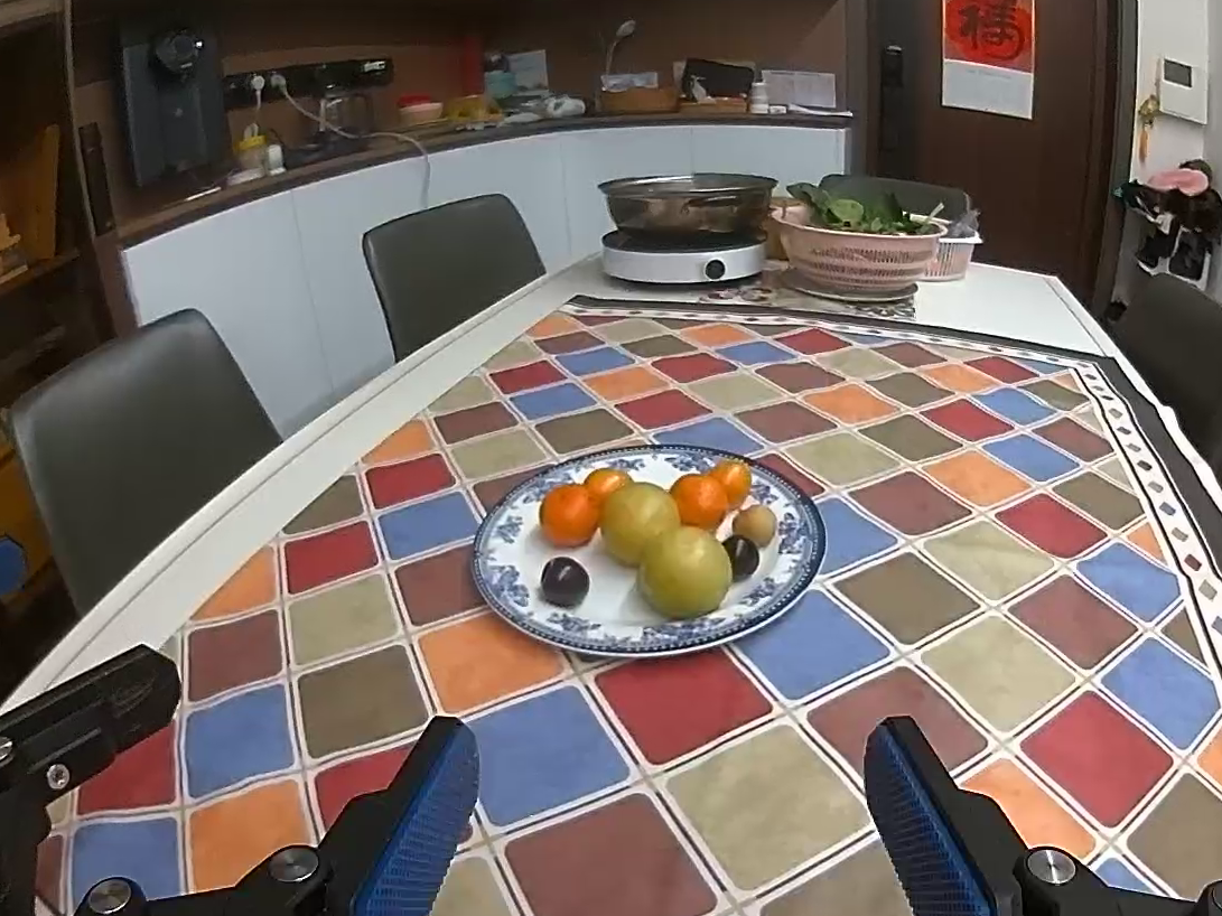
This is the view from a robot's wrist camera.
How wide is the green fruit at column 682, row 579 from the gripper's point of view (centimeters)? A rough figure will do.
Approximately 5 cm
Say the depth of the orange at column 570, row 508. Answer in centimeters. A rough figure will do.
Approximately 42 cm
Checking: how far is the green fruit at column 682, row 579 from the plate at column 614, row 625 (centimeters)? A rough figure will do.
Approximately 4 cm
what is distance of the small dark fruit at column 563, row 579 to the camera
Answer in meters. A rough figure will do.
Approximately 0.38 m
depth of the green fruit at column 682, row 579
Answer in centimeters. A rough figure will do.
Approximately 36 cm
